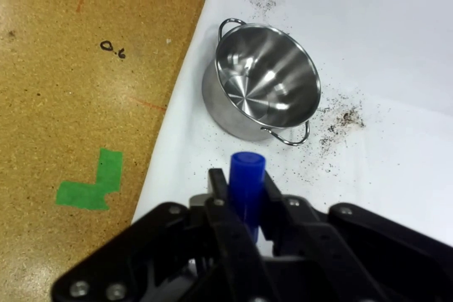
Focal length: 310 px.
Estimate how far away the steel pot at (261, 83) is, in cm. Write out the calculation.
Physical size ~ 12.2 cm
Edge pixels: (207, 67), (318, 101)
Size in pixels = sqrt((318 - 207)**2 + (101 - 67)**2) = 116 px
Distance = focal length * physical size / size in pixels = 310 * 12.2 / 116 = 32.6 cm
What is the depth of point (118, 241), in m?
0.10
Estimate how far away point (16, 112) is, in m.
0.28
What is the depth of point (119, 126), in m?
0.30
